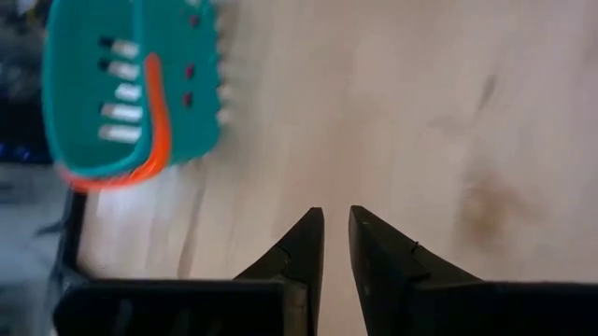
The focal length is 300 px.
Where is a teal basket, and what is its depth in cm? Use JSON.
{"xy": [106, 33], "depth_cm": 34.3}
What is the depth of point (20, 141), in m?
2.228
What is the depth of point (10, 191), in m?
2.593
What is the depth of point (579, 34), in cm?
17.6
